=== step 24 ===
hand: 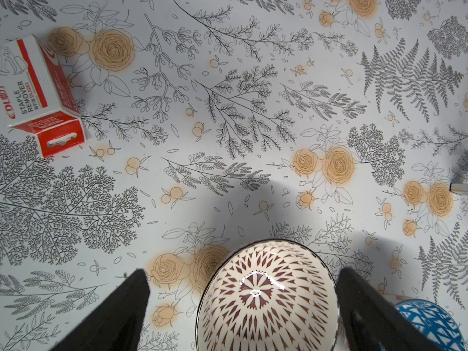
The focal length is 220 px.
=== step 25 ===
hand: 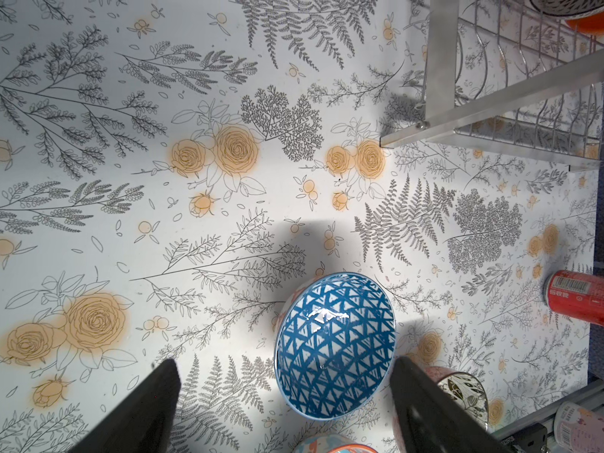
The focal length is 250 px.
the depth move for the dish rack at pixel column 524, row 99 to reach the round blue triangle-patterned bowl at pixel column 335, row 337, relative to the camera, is farther
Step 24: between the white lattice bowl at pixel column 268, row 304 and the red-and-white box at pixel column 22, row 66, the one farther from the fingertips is the red-and-white box.
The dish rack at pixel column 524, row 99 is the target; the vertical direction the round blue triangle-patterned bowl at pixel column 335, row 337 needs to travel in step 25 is up.
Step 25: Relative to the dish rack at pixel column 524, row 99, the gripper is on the left.
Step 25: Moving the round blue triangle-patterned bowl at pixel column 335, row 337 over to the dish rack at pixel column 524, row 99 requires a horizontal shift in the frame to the right.
